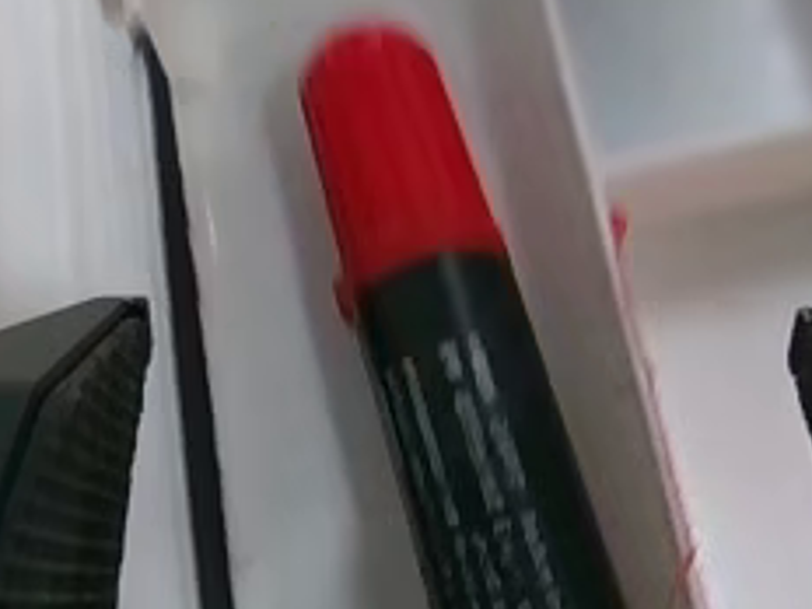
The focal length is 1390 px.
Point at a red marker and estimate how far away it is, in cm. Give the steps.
Pixel: (467, 460)
Opposite edges: (430, 599), (603, 545)
Span in pixels = sqrt((603 - 430)^2 + (599 - 545)^2) = 181 px
Actual span ≈ 1.8 cm
Depth = focal length * actual span / span in pixels = 1390 * 1.8 / 181 = 13.8 cm
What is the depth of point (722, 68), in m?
0.162
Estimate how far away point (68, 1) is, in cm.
17.1
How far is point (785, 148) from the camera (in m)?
0.151
